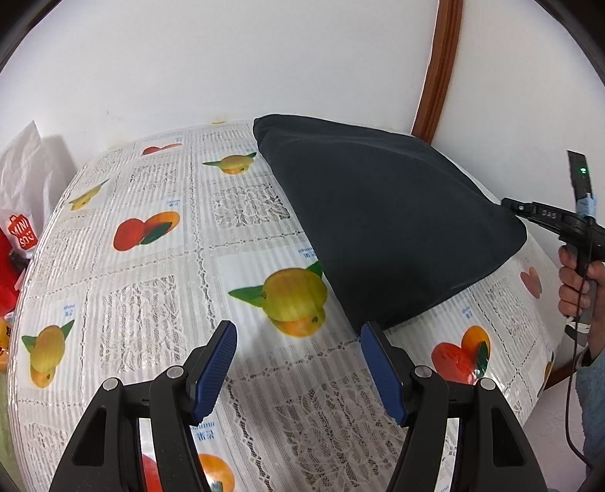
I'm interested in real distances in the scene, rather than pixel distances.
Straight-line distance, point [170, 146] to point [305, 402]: 466 millimetres.
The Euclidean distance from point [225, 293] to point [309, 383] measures 94 millimetres.
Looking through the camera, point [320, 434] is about 112 millimetres away.
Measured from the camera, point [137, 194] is 263 millimetres away.
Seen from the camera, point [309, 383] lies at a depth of 136 millimetres.
